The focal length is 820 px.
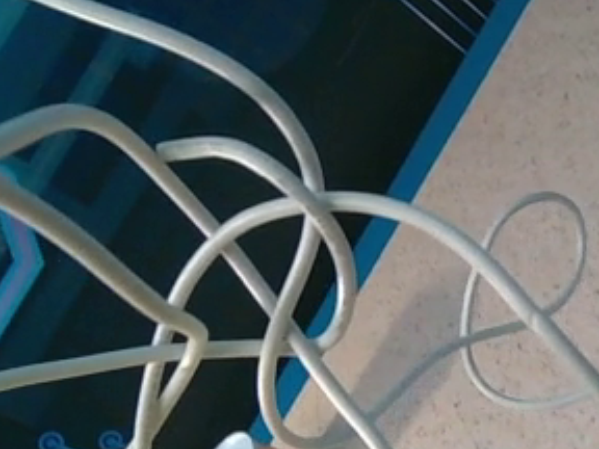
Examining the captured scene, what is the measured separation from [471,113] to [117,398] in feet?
1.157

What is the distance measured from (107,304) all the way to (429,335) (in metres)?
0.260

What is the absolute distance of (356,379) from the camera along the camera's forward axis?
1.838 ft

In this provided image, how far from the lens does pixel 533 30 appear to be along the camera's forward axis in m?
0.611

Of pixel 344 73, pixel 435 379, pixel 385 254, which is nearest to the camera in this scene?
pixel 435 379

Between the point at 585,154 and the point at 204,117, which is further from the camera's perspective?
the point at 204,117

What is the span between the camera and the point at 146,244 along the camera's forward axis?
64.5 centimetres

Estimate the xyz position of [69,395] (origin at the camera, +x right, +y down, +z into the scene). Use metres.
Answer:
(-0.172, 0.131, 0.643)

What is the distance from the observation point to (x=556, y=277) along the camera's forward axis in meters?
0.433

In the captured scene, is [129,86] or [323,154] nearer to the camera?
[129,86]

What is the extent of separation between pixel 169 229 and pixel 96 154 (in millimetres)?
75

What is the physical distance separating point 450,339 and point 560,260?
9.0 cm

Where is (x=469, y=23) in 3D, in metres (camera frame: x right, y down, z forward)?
(0.149, -0.176, 0.712)

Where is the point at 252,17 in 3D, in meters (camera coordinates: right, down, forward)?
(-0.033, -0.158, 0.651)

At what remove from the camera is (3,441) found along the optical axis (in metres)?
0.631

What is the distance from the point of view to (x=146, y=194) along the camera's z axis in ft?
2.101

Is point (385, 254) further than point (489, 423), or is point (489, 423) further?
point (385, 254)

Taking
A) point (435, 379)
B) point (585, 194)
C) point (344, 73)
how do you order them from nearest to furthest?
point (585, 194)
point (435, 379)
point (344, 73)

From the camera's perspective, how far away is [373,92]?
0.690 m

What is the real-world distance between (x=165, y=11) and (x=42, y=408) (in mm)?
309

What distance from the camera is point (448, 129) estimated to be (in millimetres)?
669

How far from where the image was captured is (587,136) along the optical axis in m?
0.478

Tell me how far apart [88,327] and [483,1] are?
42.7 cm
